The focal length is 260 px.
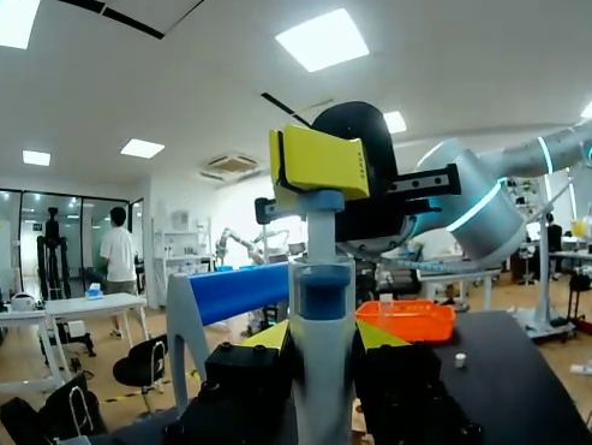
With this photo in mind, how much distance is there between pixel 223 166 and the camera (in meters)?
4.42

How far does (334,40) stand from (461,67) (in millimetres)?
1367

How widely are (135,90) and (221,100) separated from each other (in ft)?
3.22

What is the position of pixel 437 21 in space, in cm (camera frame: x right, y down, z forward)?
(105.0, -159.9, 129.0)

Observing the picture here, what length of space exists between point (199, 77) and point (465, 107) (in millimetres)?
3154

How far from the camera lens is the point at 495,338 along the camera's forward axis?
1.569ft

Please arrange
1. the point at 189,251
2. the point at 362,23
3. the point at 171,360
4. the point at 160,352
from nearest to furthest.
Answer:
the point at 171,360, the point at 160,352, the point at 362,23, the point at 189,251

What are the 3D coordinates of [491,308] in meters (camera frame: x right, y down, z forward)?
(2.560, 1.147, 2.502)

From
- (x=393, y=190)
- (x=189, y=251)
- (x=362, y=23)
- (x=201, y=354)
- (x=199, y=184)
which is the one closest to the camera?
(x=393, y=190)

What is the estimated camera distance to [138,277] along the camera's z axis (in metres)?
5.01

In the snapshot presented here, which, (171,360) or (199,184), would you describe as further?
(199,184)

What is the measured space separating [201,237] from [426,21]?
16.794 feet

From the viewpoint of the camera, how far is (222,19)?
1.37 meters

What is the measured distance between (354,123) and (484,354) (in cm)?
61.0

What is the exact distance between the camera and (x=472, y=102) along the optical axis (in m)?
2.40

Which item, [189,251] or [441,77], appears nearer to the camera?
[441,77]

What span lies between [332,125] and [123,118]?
10.730 feet

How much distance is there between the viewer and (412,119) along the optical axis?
3.06 m

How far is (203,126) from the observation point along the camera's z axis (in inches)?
117.27

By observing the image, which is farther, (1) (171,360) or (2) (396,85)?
(2) (396,85)

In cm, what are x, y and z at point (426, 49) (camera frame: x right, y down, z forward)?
(111.9, -156.1, 166.9)

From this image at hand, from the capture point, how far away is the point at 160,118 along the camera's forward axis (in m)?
2.59

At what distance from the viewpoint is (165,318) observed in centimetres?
351.3
